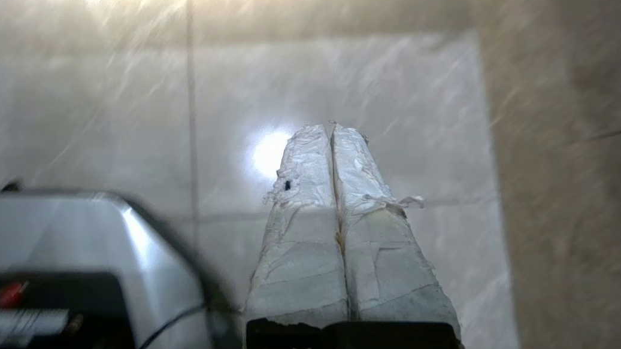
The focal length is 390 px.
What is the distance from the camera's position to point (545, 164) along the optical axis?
591 mm

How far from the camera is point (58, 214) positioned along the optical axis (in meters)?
0.427

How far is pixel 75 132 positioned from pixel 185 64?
9.14 inches

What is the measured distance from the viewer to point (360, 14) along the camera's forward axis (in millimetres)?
727

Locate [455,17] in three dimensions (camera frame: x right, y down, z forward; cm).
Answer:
(28.3, -30.7, 74.6)

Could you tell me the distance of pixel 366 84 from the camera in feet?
2.342

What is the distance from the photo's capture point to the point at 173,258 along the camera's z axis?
0.472m

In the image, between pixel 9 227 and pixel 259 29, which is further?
pixel 259 29

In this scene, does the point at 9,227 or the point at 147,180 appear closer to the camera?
the point at 9,227

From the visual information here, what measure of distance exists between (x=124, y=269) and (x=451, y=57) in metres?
0.661

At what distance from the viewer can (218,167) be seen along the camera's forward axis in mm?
676

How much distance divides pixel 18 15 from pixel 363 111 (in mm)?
674

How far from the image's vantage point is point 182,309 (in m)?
0.467

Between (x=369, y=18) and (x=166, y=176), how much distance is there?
19.00 inches

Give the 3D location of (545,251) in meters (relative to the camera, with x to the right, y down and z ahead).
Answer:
(0.368, 0.121, 0.615)

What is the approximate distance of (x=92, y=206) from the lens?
1.422ft

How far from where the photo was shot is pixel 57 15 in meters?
0.685

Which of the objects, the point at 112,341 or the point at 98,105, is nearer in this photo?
the point at 112,341

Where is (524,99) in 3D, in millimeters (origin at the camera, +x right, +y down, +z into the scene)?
(344, -122, 623)

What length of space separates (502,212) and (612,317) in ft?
0.761

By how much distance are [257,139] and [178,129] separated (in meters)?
0.144
